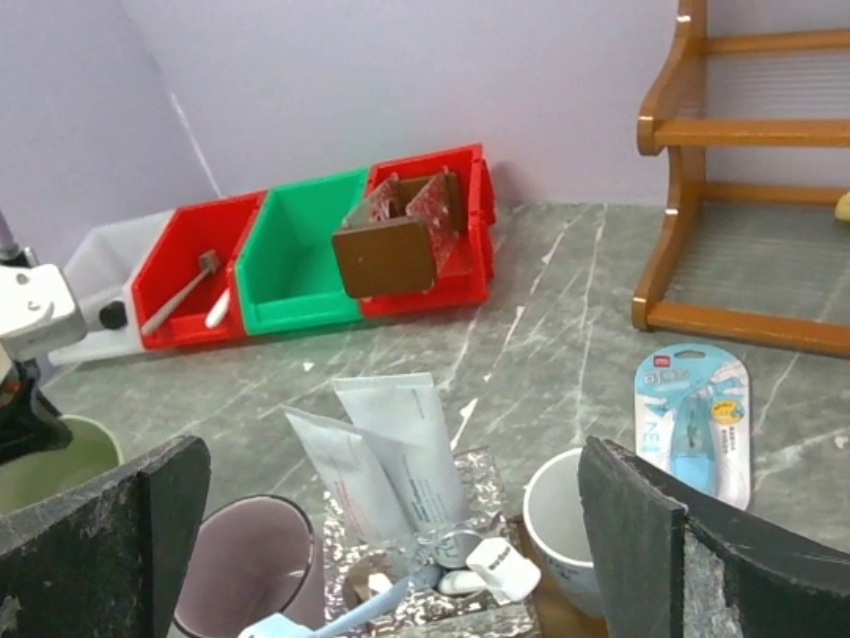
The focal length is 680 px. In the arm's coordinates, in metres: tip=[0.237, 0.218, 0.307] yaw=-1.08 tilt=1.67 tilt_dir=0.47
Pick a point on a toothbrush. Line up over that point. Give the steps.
Toothbrush: at (329, 629)
Going straight down, the gripper lands: below the picture
Error right in the picture ≈ -0.082 m
Error up in the picture ≈ 0.045 m
Picture right, in the arm's axes = (cos(yaw), sin(yaw)) = (cos(-1.08), sin(-1.08)) = (0.471, -0.882)
Picture up, in the arm's axes = (-sin(yaw), cos(yaw)) = (0.882, 0.471)
Move = error right * picture right + error up * picture up = -0.082 * (0.471, -0.882) + 0.045 * (0.882, 0.471) = (0.001, 0.094) m
Goal = tip + move = (0.237, 0.218) + (0.001, 0.094) = (0.238, 0.312) m
Distance to move = sqrt(0.001^2 + 0.094^2) = 0.094 m
Lined up before moving (within 0.02 m)? 0.094 >= 0.02, so no
